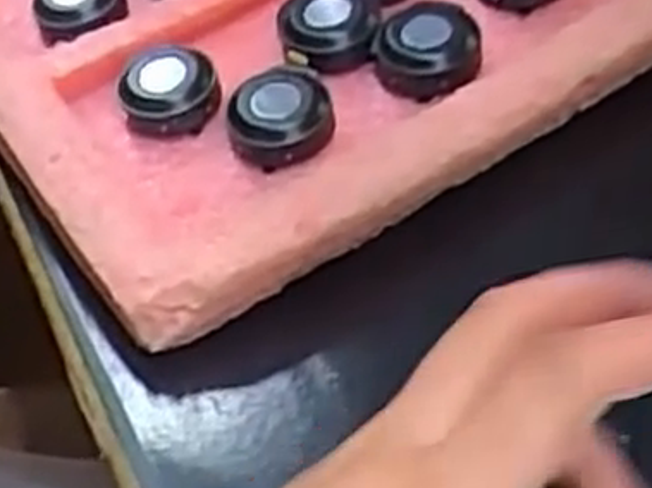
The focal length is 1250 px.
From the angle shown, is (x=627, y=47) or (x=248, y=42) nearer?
(x=627, y=47)

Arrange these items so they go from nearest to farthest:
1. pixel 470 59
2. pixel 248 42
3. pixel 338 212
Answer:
pixel 338 212, pixel 470 59, pixel 248 42

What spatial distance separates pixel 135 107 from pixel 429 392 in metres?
0.155

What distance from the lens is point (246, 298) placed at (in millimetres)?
320

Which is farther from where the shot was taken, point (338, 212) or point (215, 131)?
point (215, 131)

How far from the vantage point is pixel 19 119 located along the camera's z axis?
0.360m

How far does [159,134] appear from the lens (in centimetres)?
35.8

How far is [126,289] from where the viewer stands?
313 mm

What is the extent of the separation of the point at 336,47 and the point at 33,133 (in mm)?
90

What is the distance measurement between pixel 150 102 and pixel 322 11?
0.187ft

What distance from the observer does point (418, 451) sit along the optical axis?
22.9 centimetres

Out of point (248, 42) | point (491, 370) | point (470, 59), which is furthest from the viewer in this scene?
point (248, 42)

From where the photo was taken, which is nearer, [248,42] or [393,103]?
[393,103]

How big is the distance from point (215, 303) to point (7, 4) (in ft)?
0.498

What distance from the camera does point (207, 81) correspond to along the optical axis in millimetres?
357

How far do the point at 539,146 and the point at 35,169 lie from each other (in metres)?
0.140

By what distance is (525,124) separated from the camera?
0.340m

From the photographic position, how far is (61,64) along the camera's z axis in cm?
37.5

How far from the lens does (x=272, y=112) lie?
0.345 m

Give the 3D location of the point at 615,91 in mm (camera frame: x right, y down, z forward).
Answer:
(79, -42, 358)

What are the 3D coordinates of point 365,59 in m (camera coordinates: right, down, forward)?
(0.011, -0.053, 0.361)

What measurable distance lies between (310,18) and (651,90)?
0.320ft

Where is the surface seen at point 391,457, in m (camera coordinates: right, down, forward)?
(0.012, 0.039, 0.230)
